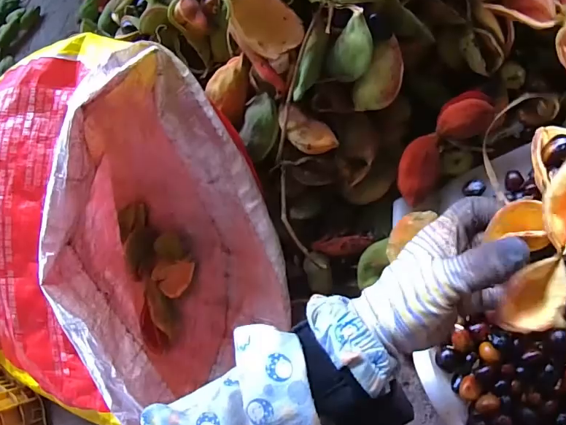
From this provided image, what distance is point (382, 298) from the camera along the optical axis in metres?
0.272

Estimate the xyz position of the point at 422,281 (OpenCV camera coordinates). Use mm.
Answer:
(82, 42, 256)

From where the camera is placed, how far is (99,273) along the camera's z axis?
44.5 cm

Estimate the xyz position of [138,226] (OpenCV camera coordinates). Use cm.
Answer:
(-19.9, 1.6, 58.9)

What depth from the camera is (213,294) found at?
565mm

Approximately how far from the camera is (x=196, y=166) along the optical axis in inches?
17.58

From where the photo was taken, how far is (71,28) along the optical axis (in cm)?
76.0

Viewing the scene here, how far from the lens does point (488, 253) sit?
0.243m

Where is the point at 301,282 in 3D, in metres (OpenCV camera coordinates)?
(0.022, 0.084, 0.546)

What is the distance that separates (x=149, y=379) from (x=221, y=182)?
0.688ft

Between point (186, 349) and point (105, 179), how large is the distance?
0.258 meters

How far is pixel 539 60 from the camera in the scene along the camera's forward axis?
1.469 ft

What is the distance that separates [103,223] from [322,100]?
0.900ft

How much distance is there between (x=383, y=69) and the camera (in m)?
0.411

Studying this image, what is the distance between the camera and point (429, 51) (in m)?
0.482
